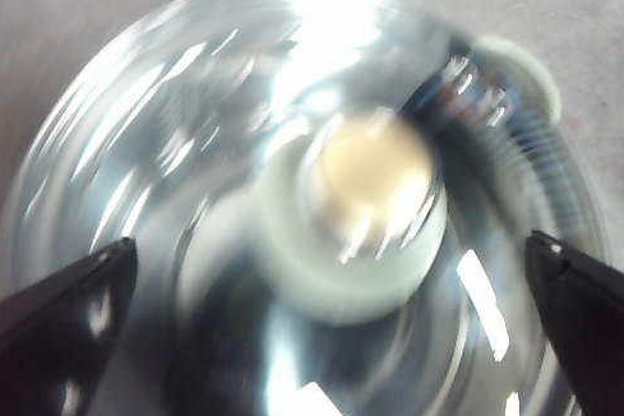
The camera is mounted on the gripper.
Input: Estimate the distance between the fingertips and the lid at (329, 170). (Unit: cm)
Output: 5.7 cm
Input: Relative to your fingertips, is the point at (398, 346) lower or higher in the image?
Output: lower
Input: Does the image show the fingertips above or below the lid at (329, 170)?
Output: below
